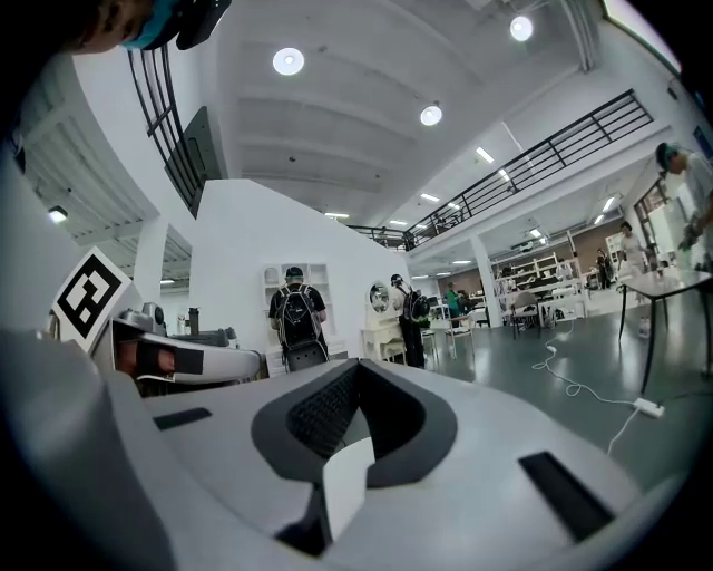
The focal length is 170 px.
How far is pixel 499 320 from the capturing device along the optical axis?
132.44 inches

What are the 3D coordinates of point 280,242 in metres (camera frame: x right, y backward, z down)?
(-1.281, -2.545, -0.607)

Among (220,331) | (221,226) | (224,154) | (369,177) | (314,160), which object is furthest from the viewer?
(369,177)

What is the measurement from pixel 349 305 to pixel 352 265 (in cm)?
72.7

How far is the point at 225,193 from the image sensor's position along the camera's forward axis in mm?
2302

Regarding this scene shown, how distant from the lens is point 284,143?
4127mm

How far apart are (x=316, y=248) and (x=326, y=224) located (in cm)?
56.6

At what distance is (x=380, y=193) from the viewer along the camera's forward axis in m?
7.120

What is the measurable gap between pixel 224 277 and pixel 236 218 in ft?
3.313

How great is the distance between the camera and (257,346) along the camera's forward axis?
2.022m

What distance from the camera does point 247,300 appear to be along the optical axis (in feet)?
6.946

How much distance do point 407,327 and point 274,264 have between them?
7.415 feet

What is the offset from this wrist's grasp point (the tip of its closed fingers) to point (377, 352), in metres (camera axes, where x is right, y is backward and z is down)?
(0.289, -2.422, 1.101)

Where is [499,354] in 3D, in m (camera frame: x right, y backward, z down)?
(2.237, -2.095, 1.182)

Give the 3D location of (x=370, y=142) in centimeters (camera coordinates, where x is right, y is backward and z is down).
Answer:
(36.6, -463.3, -454.3)

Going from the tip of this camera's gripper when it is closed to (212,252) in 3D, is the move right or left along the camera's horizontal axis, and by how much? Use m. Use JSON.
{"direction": "left", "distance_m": 2.210}

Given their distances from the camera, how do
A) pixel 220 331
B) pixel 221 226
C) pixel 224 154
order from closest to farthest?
pixel 220 331
pixel 221 226
pixel 224 154

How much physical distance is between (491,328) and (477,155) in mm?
5839

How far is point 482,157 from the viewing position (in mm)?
4507

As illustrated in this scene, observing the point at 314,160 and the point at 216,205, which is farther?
the point at 314,160

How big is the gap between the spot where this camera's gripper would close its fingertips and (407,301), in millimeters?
2539

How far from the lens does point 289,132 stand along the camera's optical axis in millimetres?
3817

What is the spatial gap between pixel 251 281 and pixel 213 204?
1582mm

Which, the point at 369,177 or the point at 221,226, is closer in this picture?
the point at 221,226

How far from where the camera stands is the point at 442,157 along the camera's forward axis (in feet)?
14.117

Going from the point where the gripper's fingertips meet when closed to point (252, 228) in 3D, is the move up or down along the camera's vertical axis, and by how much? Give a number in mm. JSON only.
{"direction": "up", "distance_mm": 894}

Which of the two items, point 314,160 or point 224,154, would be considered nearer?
point 224,154
